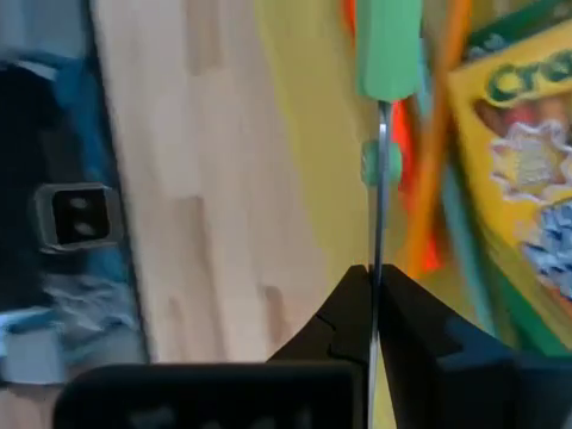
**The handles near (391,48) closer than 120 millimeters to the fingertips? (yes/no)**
yes

